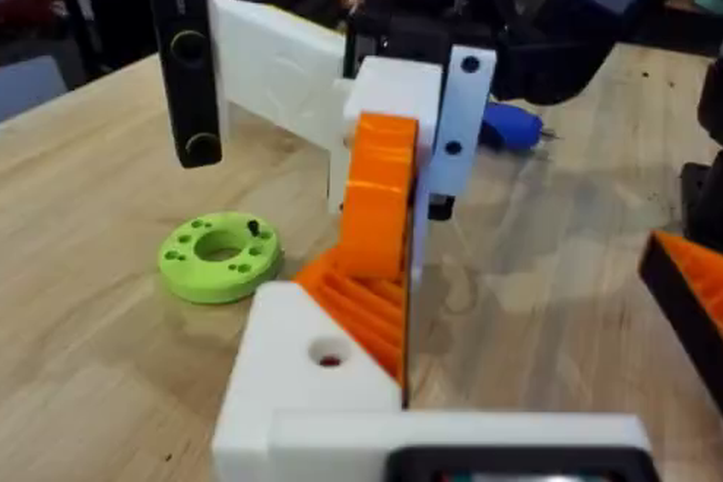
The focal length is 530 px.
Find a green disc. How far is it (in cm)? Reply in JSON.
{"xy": [221, 250], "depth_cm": 42.7}
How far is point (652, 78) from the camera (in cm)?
77.0
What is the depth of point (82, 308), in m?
0.375
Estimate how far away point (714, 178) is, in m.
0.440
